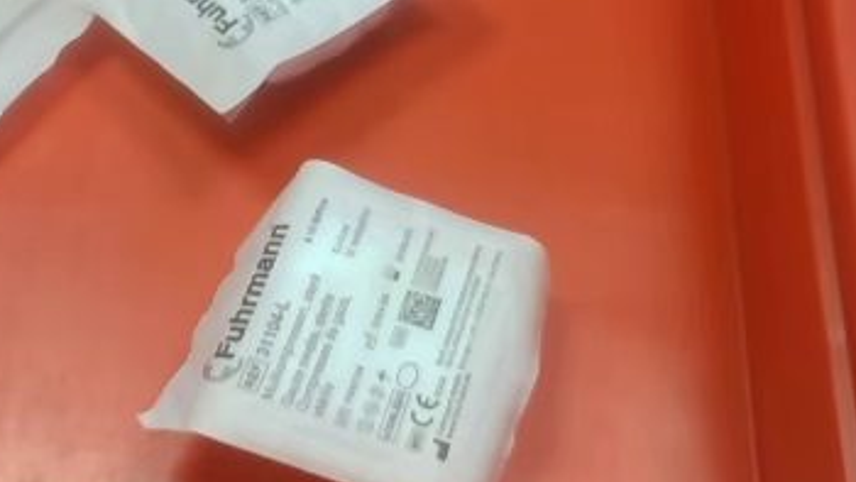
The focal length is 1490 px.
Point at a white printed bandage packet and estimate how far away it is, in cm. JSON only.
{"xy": [365, 351], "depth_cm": 32.9}
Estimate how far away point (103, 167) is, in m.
0.385
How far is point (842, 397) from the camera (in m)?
0.296
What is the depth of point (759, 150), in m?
0.366
